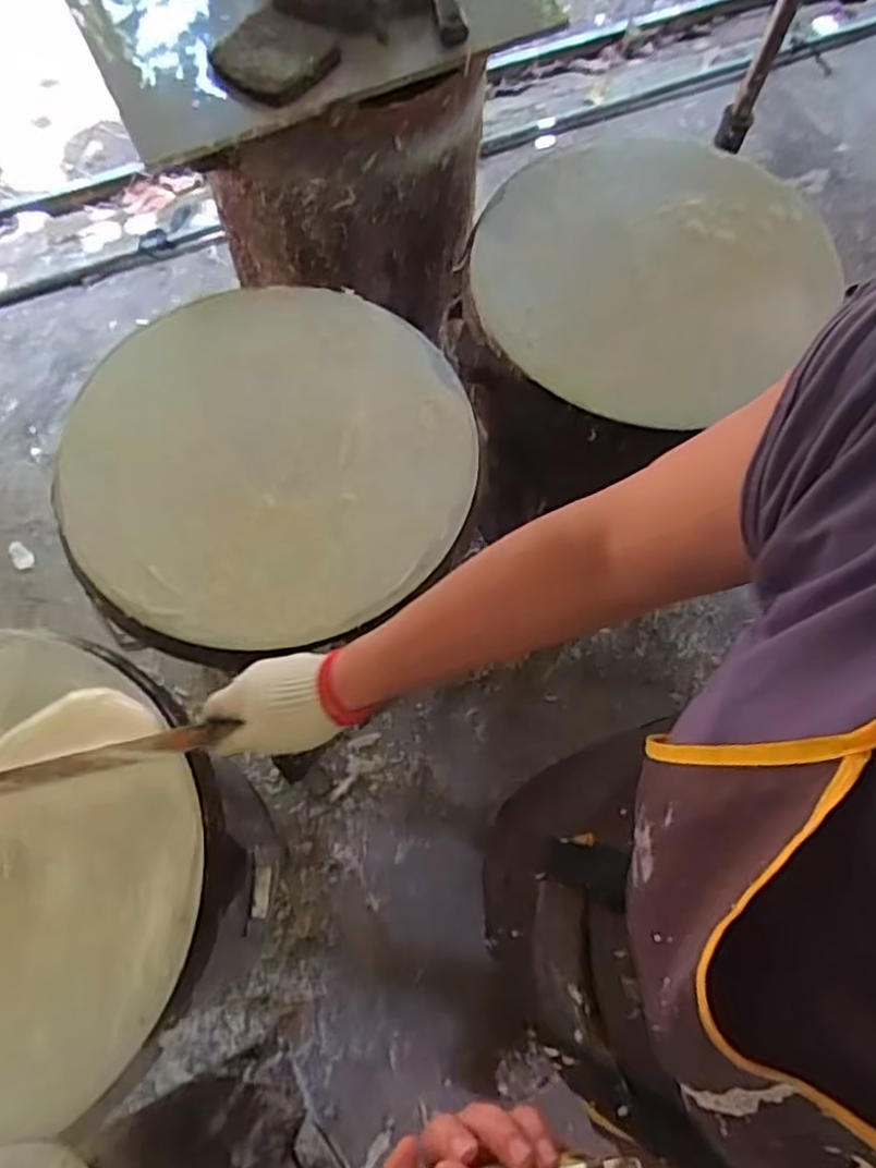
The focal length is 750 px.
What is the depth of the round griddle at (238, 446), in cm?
69.8
